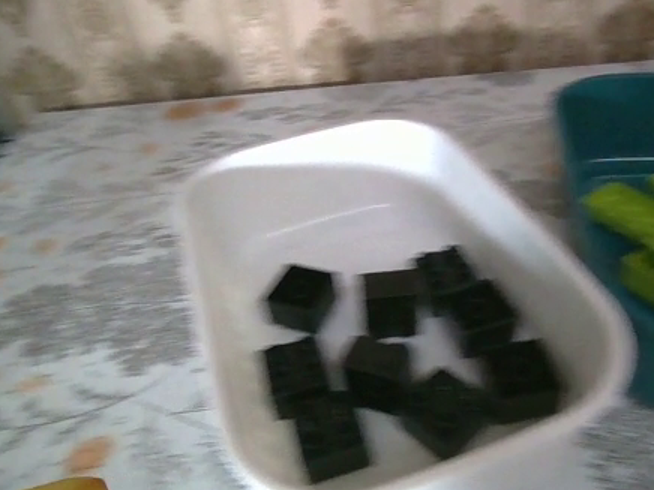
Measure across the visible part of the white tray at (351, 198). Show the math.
Physical size ≈ 16.2 cm
Edge pixels: (213, 377), (581, 266)
Apparent size = √((581 - 213)² + (377 - 266)²) = 384 px
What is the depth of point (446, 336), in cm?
31.3
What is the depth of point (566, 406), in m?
0.270
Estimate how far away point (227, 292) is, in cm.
33.8
